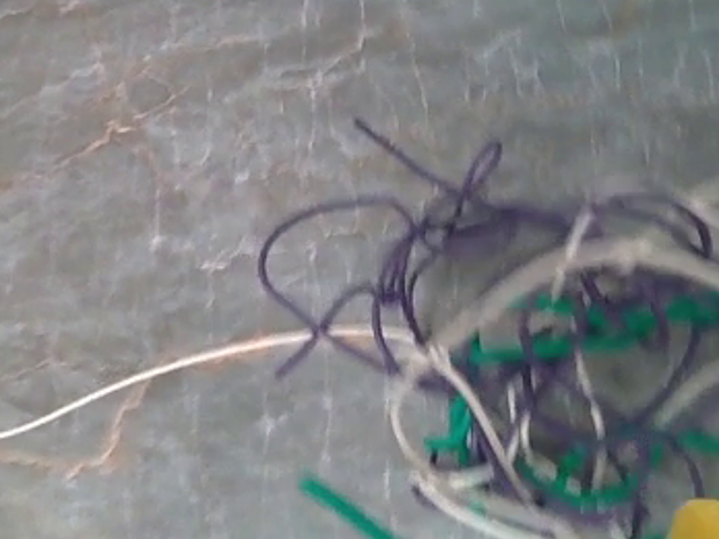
The scene depth at the spot at (209, 531) is 9.8 in.
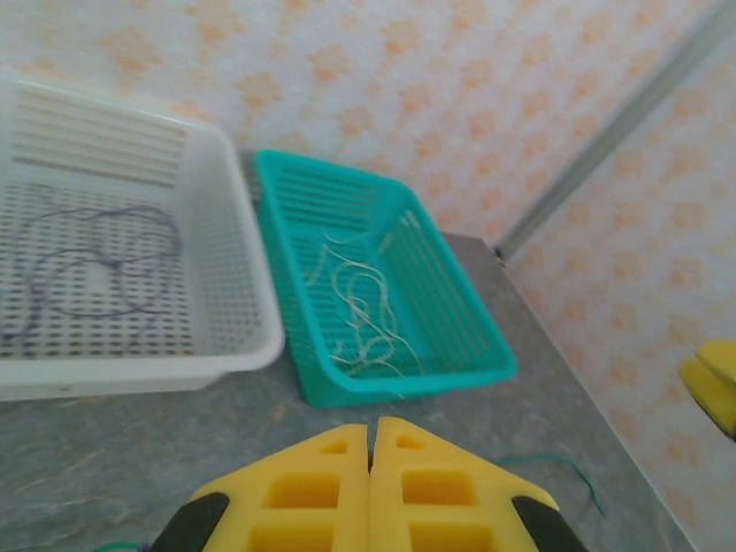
The scene depth at the spot at (467, 45) is 23.8 in.
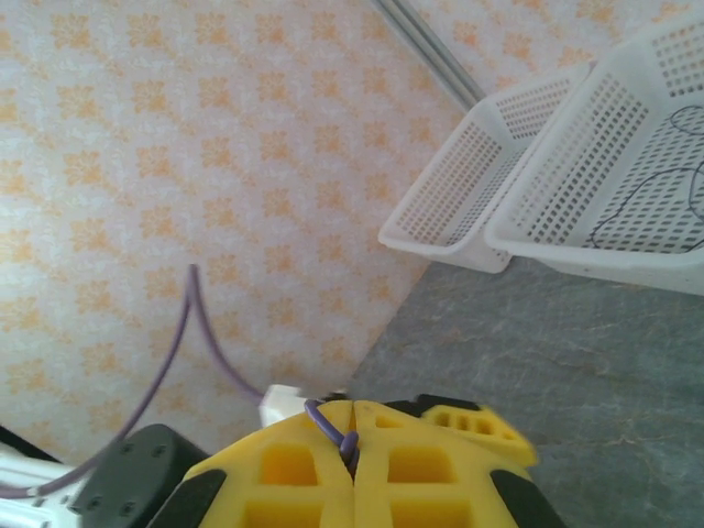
The scene depth at the spot at (28, 171) is 23.1 in.
